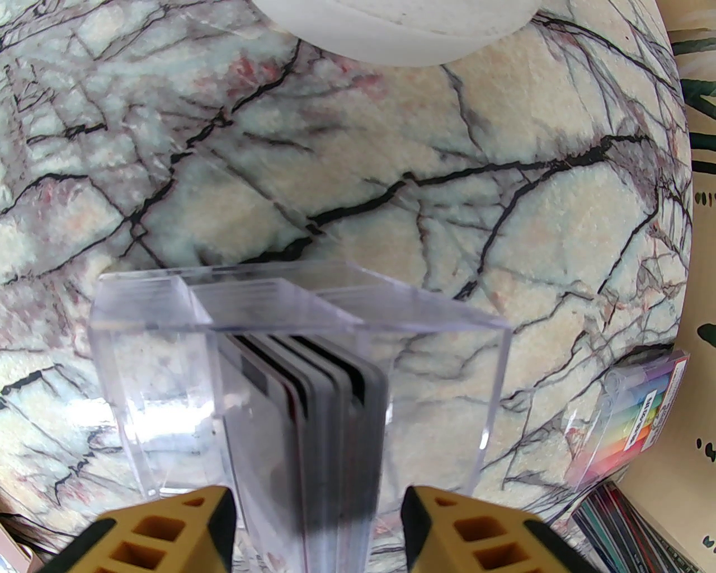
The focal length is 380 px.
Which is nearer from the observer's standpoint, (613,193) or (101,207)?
(101,207)

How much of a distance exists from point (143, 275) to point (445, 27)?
0.13 metres

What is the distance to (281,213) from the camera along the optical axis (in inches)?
4.91

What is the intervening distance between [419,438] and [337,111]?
142 mm

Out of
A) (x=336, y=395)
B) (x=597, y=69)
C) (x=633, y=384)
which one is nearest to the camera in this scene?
(x=336, y=395)

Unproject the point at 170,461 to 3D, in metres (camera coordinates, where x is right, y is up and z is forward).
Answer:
(-0.066, -0.075, 0.140)

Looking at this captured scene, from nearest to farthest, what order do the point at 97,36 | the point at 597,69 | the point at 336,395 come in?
the point at 336,395 < the point at 97,36 < the point at 597,69

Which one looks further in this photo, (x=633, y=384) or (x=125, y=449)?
(x=633, y=384)

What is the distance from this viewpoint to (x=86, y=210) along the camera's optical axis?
0.366 feet

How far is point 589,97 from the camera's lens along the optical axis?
133 mm

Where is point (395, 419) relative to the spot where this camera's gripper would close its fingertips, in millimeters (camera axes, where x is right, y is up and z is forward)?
(29, -8, 64)

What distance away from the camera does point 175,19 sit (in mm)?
99

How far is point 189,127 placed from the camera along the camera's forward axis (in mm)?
112

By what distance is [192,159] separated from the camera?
11.5 cm

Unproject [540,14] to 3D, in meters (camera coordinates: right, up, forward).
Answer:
(0.107, 0.135, 0.118)

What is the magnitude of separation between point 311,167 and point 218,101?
4.0cm

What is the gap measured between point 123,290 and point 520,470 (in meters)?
0.23

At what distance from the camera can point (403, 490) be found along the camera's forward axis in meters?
0.17

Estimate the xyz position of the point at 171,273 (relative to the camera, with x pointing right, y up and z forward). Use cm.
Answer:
(-5.3, 0.5, 12.3)

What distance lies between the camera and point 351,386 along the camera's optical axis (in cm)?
7.1

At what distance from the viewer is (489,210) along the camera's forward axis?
13.7 centimetres

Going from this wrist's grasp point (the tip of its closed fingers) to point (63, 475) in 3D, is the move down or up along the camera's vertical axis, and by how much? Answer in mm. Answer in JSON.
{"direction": "down", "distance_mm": 46}

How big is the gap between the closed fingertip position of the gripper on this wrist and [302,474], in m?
0.02

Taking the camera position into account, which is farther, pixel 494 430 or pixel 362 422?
pixel 494 430

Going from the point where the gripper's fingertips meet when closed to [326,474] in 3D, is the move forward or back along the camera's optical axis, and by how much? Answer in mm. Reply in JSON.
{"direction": "back", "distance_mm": 17}

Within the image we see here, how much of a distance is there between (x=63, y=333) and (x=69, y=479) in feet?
0.28

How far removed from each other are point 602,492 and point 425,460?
0.23m
